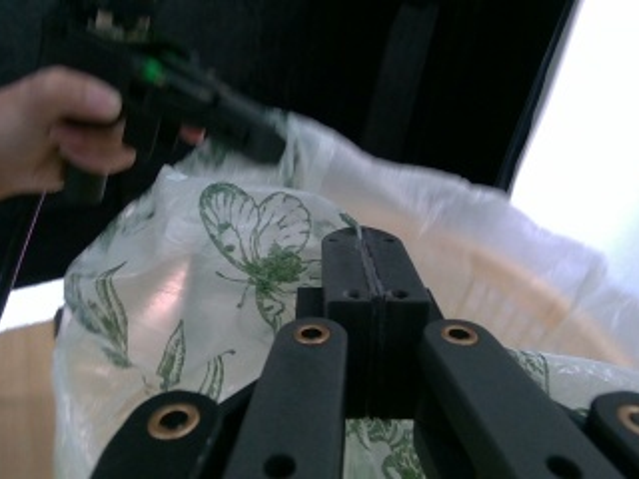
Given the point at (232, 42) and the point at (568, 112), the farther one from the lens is the point at (568, 112).
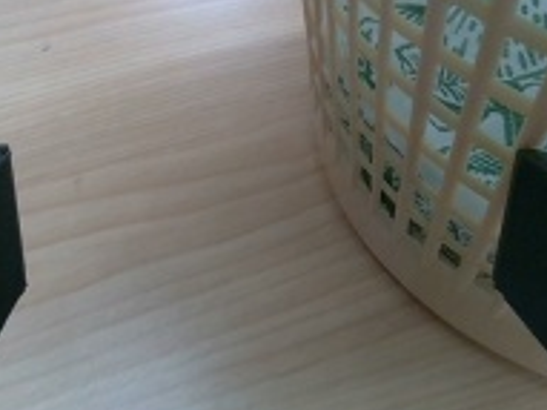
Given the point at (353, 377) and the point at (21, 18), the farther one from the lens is the point at (21, 18).
